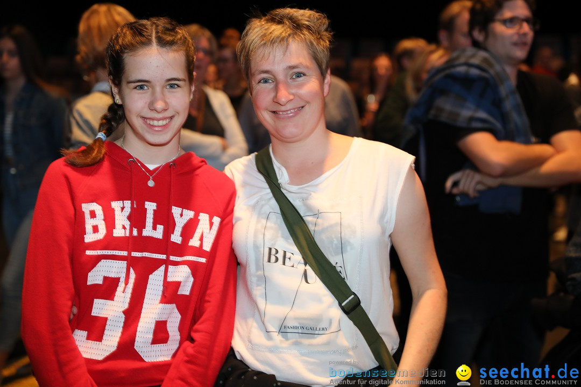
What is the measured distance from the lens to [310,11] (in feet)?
5.77

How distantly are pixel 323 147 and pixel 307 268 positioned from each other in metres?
0.42

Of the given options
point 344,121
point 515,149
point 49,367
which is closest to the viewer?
point 49,367

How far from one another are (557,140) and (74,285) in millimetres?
1952

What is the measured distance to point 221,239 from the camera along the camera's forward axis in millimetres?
1670

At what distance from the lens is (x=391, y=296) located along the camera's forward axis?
170cm

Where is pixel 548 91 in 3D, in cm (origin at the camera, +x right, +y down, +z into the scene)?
(112, -44, 235)

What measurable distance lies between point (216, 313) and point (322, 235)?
391 mm

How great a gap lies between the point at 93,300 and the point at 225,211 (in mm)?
463

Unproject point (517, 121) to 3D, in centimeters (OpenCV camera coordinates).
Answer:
(92, -29, 221)

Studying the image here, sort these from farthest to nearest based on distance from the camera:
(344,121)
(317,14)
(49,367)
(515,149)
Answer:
(344,121) > (515,149) > (317,14) > (49,367)

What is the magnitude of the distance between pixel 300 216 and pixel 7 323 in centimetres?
204

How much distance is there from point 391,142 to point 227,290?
6.84 ft

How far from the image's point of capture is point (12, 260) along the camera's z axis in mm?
2803

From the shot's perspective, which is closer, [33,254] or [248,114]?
[33,254]

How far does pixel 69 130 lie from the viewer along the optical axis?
2.32 meters

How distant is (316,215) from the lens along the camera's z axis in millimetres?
1634

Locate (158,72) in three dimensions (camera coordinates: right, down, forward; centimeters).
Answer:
(-41, -38, 170)

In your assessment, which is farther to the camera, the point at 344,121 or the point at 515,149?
the point at 344,121

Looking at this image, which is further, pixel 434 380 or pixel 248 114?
pixel 248 114

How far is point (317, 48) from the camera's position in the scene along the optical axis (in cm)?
171

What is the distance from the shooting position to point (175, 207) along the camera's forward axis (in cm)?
168

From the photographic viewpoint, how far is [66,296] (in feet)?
5.01
